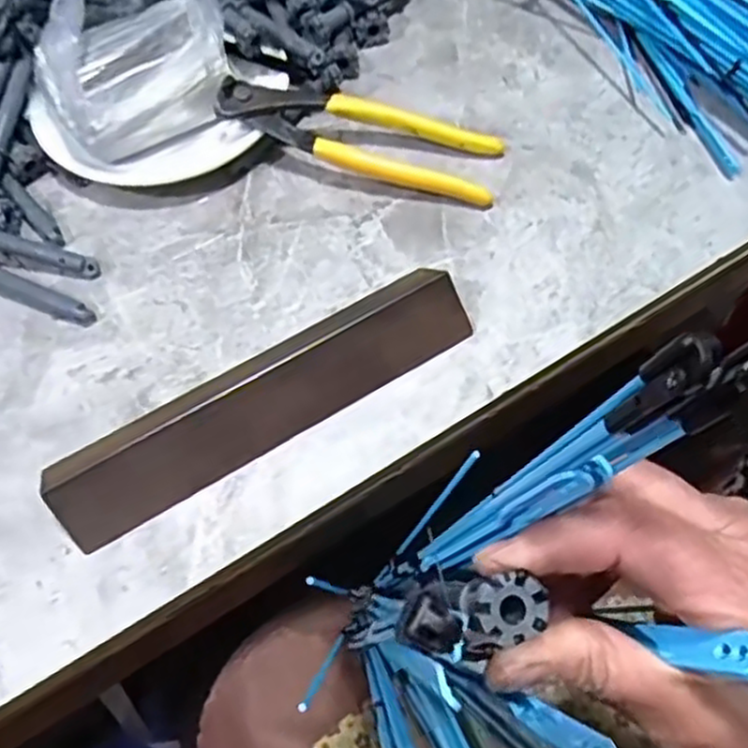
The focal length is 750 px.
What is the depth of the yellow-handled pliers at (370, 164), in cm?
42.9
